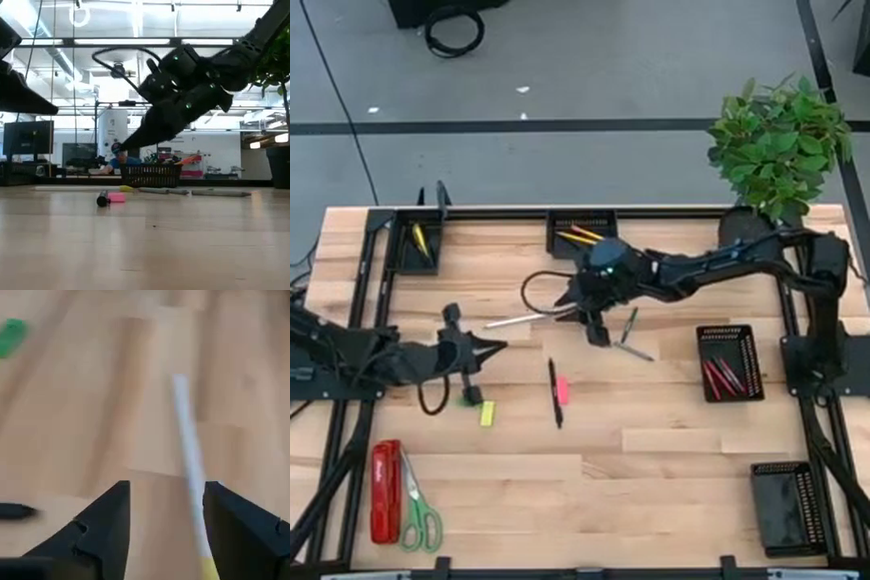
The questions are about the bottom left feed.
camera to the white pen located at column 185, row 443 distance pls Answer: The camera is 21.6 cm from the white pen located at column 185, row 443.
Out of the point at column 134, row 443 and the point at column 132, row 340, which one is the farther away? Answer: That would be the point at column 132, row 340.
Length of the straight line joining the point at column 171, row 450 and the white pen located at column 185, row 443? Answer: It comes to 1.1 cm.
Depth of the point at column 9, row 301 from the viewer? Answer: Roughly 32.5 cm from the viewpoint.
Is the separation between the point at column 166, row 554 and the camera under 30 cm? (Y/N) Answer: Y
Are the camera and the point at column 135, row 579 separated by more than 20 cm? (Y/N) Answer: N
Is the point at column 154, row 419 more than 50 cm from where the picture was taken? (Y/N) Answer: N
